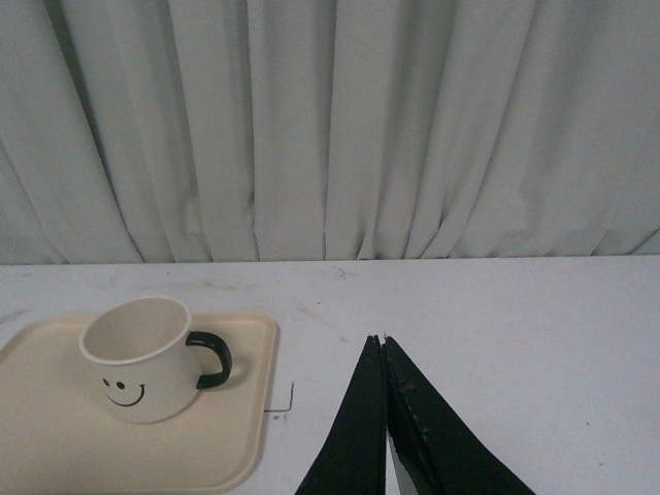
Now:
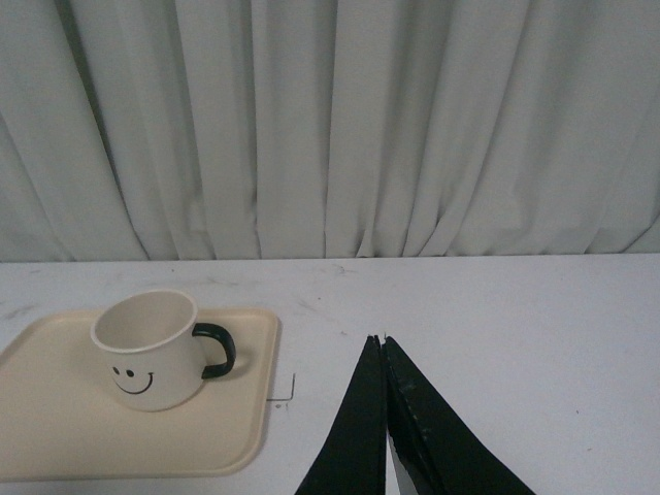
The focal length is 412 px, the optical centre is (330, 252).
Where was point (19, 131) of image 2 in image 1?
[7, 130]
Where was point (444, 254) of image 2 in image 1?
[448, 256]
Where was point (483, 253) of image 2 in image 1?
[487, 254]
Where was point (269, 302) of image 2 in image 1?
[267, 307]
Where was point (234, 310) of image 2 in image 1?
[231, 316]
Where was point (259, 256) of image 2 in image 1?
[257, 258]
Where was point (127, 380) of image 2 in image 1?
[118, 392]
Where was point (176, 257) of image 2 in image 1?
[172, 259]
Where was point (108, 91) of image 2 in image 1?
[100, 88]
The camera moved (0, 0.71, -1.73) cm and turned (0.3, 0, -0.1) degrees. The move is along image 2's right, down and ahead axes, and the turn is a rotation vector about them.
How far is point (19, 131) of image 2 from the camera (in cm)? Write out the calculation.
Same point in image 1: (7, 130)
Lens distortion: small
Without the rotation = (7, 130) rotated by (-0.3, 0, 0.1) degrees = (8, 132)
Shift in x = 8 - 19 = -11 px
Pixels from centre = 8 - 330 = -322 px
Depth = (focal length * move right - pixels from centre * move ahead) / shift = (412 * 0 - (-322) * (-1.73)) / (-11) = (0 - 557.06) / (-11) = -557.06 / (-11) = 50.6 cm
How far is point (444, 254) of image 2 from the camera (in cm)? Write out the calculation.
Same point in image 1: (448, 256)
Lens distortion: small
Without the rotation = (448, 256) rotated by (-0.3, 0, 0.1) degrees = (448, 258)
Shift in x = 448 - 444 = 4 px, too small to triangulate
Depth ~ 65.4 cm
